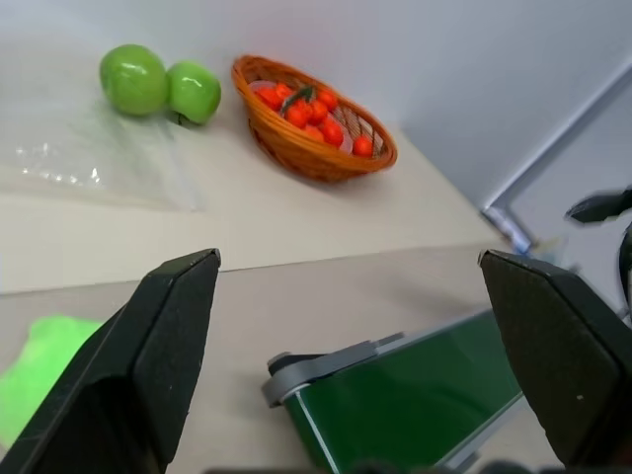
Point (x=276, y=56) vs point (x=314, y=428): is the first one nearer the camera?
no

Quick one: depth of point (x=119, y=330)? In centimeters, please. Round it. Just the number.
6

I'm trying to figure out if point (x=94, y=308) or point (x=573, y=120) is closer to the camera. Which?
point (x=94, y=308)

